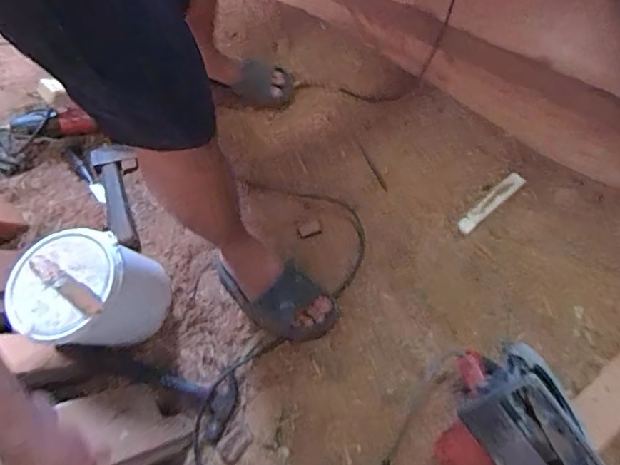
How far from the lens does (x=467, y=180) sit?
1011 mm

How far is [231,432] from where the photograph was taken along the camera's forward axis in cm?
88.6

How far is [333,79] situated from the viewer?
1184 millimetres

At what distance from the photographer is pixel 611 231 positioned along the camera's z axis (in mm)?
892

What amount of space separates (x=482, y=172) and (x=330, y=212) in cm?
35.5

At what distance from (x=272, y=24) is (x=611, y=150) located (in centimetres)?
94.4

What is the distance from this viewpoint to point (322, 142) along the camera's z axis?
1.15 metres

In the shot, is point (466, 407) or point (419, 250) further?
point (419, 250)

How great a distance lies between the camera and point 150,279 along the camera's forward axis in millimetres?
930

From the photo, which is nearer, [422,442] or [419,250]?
[422,442]

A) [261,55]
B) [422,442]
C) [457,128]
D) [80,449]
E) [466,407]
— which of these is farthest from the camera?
[261,55]

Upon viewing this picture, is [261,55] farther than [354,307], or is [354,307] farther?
[261,55]

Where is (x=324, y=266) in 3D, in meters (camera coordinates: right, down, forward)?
(0.038, 0.065, 1.006)

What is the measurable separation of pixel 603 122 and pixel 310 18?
2.619ft

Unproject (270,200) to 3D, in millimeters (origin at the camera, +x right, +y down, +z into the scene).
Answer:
(-83, -82, 1103)

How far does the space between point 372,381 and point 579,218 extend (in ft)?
1.77

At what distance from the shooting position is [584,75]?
0.79 meters

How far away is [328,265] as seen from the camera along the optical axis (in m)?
1.01

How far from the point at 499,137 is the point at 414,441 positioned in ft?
2.12

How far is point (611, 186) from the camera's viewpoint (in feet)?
2.98

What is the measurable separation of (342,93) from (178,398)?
2.488 ft

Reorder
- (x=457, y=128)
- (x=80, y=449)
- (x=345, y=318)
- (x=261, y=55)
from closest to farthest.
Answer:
(x=80, y=449) < (x=345, y=318) < (x=457, y=128) < (x=261, y=55)

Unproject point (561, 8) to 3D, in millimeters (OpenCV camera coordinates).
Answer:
(453, -403, 739)
